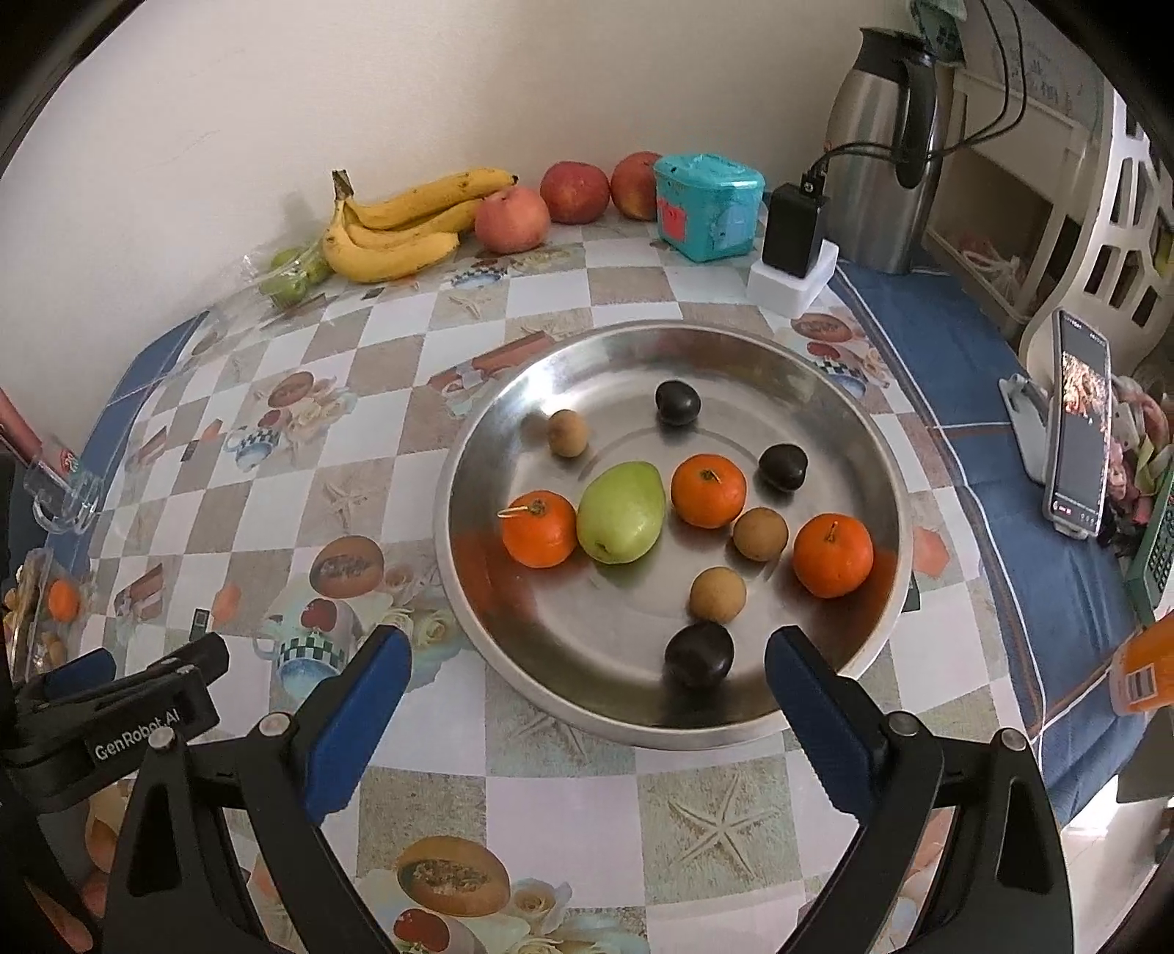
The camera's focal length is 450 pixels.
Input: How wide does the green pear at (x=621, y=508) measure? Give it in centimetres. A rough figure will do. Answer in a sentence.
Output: The real width of the green pear at (x=621, y=508) is roughly 4 cm.
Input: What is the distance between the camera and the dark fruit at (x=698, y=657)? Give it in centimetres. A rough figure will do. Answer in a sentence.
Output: The dark fruit at (x=698, y=657) has a depth from the camera of 17 cm.
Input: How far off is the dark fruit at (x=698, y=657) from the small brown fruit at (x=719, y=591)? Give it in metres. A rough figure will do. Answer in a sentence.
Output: The distance of the small brown fruit at (x=719, y=591) from the dark fruit at (x=698, y=657) is about 0.03 m.
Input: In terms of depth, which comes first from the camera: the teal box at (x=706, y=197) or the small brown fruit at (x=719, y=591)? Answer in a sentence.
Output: Comparing the teal box at (x=706, y=197) with the small brown fruit at (x=719, y=591), the nearer to the camera is the small brown fruit.
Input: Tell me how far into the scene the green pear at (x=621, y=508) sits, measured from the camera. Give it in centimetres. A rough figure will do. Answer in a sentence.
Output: In camera coordinates, the green pear at (x=621, y=508) has a depth of 20 cm.
